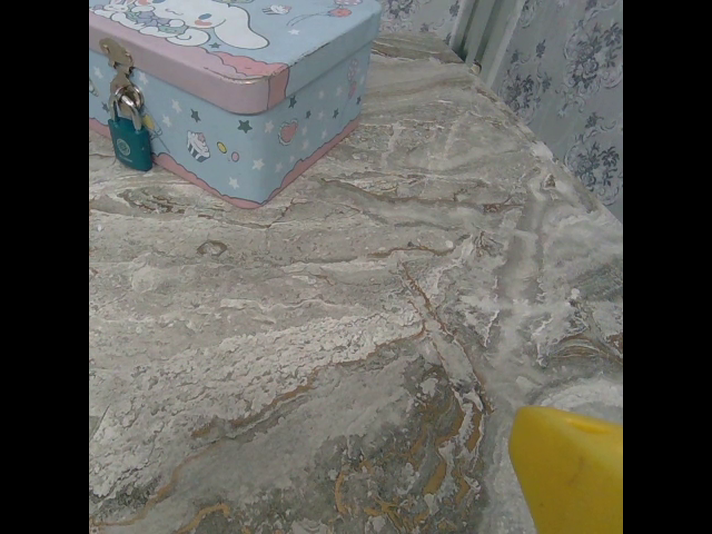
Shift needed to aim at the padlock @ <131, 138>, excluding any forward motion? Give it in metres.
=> left 0.092 m; up 0.031 m
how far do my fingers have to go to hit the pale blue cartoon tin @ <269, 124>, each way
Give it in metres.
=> left 0.012 m; up 0.043 m; forward 0.149 m
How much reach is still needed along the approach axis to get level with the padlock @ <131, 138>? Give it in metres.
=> 0.181 m
